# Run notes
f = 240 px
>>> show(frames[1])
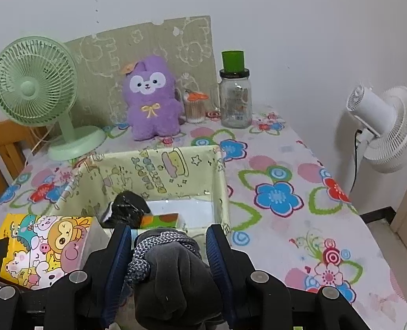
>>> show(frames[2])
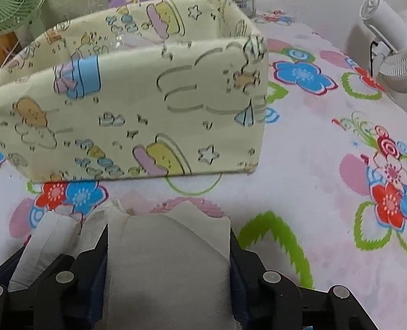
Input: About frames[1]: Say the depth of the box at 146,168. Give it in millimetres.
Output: 336 millimetres
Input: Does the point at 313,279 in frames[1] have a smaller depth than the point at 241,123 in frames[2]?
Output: nope
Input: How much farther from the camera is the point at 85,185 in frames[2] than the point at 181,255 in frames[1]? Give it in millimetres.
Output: 83 millimetres
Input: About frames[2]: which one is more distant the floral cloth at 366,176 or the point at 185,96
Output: the floral cloth at 366,176
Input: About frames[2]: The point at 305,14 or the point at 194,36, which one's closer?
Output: the point at 194,36
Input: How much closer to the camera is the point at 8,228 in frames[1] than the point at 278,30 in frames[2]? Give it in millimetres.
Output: 272 millimetres
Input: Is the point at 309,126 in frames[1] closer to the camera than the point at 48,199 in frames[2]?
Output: nope
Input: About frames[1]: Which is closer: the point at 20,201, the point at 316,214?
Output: the point at 316,214
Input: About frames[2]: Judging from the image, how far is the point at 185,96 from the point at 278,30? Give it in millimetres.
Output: 366 millimetres
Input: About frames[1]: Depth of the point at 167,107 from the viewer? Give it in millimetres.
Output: 562 millimetres
